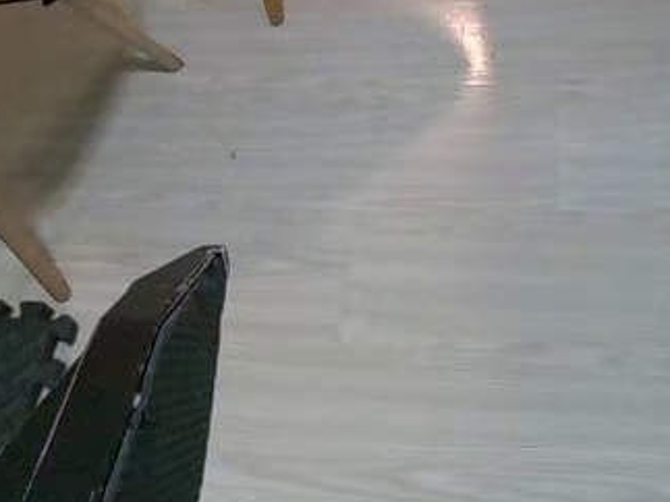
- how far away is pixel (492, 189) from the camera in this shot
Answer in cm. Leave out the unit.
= 92.9
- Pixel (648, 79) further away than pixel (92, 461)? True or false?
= True.
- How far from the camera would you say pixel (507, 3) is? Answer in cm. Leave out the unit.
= 105.1
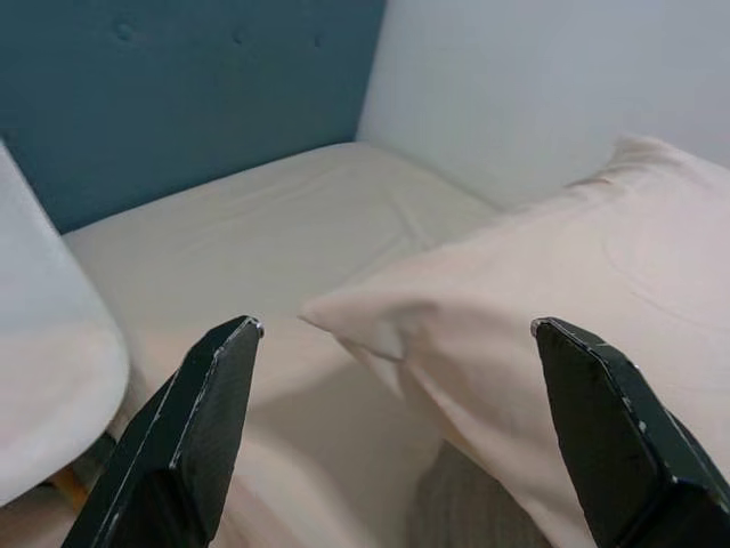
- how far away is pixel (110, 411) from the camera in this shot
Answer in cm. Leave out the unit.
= 47.9
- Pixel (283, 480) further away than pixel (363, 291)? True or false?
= True.
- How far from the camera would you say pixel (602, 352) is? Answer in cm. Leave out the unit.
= 8.8
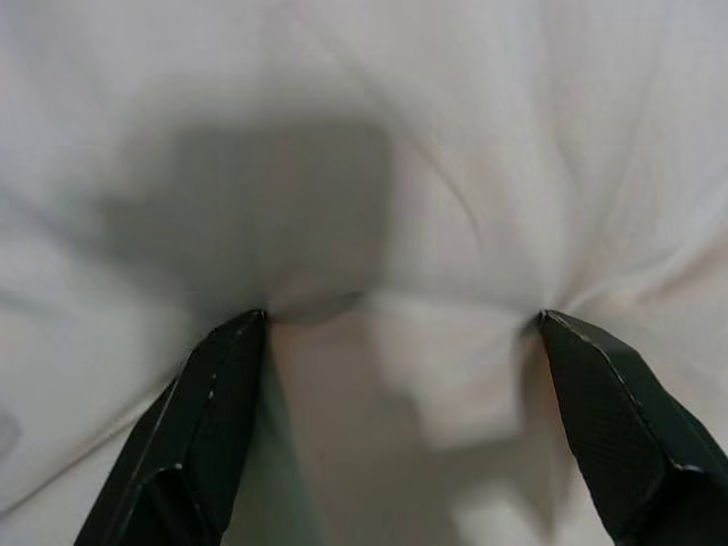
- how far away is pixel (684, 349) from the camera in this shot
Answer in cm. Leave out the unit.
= 10.6
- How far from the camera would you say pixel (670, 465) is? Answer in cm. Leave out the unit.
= 6.6
